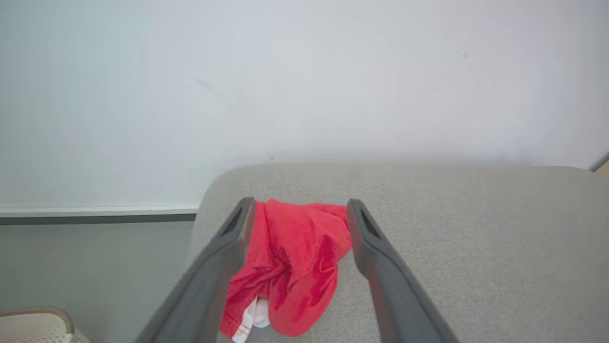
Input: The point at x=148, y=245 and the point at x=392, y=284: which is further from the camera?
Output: the point at x=148, y=245
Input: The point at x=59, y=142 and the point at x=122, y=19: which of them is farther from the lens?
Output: the point at x=59, y=142
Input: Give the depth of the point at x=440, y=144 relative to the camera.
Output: 59.0 centimetres
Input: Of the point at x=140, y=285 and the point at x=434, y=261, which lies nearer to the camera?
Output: the point at x=434, y=261
